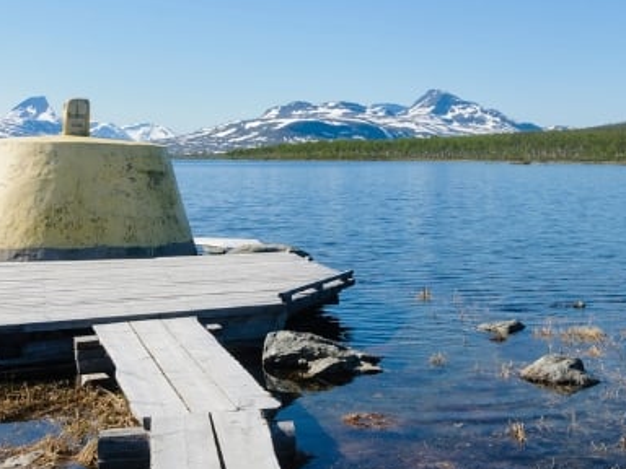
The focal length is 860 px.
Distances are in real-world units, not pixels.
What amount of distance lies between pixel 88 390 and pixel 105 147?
8298mm

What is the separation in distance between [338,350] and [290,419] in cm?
335

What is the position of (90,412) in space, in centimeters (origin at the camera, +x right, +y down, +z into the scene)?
(-343, 280, 1415)

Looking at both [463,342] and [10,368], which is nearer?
[10,368]

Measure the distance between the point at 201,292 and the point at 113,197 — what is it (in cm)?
494

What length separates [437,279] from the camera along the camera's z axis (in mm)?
30567

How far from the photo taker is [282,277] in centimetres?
2111

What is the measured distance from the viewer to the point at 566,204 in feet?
230

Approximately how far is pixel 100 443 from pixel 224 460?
246 centimetres

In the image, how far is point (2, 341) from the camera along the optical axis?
631 inches

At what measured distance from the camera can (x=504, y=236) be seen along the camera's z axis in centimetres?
4528

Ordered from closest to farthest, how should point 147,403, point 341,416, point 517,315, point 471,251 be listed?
1. point 147,403
2. point 341,416
3. point 517,315
4. point 471,251

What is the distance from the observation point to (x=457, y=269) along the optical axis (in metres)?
33.0

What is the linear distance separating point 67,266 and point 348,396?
332 inches

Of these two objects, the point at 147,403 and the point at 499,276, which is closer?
the point at 147,403

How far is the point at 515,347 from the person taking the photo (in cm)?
1912

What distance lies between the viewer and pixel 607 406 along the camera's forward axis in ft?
46.7

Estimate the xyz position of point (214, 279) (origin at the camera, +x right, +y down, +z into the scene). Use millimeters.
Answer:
(-2200, 1021, 20130)

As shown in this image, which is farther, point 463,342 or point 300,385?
point 463,342

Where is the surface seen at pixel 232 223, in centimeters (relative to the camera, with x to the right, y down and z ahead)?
(-518, -71, 5776)

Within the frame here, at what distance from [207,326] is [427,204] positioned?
60017 mm

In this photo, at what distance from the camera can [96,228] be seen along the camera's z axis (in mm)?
22100

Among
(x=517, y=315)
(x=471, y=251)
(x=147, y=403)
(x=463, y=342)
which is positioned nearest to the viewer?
(x=147, y=403)
